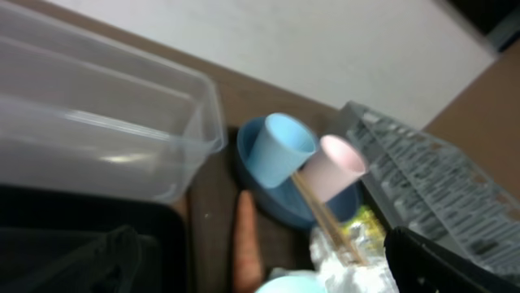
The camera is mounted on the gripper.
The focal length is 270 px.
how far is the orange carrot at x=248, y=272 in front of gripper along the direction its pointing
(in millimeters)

About 92 mm

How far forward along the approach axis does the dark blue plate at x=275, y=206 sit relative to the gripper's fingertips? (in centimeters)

About 17.3 cm

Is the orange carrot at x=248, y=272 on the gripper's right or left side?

Left

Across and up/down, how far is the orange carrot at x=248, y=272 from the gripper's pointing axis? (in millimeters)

Left by 12 mm, down by 132 mm

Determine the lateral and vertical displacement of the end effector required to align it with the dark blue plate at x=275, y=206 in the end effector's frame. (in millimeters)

Right by 16 mm, down by 124 mm

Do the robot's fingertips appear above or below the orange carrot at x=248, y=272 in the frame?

Above

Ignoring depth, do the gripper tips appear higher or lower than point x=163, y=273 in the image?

Higher

